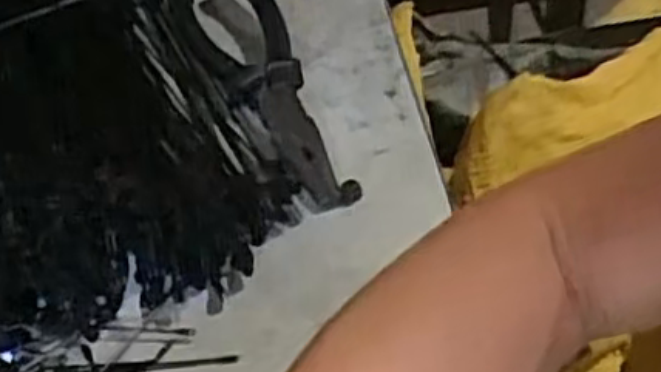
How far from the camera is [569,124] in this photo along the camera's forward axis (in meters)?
0.632

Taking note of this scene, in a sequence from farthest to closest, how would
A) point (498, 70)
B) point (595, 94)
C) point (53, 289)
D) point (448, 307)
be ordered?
point (498, 70) > point (595, 94) > point (53, 289) > point (448, 307)

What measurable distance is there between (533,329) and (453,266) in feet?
0.112

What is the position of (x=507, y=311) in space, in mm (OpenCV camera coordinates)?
(58, 41, 325)

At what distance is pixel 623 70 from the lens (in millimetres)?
700

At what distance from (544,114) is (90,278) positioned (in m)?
0.318

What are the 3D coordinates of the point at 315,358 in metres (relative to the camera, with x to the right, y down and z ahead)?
(-0.005, 0.055, 0.313)

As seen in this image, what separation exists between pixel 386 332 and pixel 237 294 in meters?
0.125

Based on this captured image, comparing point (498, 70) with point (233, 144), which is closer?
point (233, 144)

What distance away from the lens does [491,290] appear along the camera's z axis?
12.88 inches

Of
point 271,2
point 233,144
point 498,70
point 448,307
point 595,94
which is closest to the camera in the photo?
point 448,307

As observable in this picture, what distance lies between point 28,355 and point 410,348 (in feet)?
0.570

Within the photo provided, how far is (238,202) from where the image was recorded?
0.452 meters

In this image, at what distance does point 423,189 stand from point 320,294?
71 millimetres

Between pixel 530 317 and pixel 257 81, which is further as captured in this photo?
pixel 257 81

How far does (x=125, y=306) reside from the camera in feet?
1.397

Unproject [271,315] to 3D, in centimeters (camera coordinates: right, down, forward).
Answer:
(-2.5, 5.5, 42.1)

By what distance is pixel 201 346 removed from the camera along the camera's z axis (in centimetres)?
41.1

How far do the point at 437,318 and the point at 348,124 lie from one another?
0.187 metres

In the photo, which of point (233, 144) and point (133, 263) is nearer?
point (133, 263)

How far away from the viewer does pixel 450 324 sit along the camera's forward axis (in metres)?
0.321

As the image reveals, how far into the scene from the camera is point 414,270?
33.7cm

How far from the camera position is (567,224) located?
330 mm
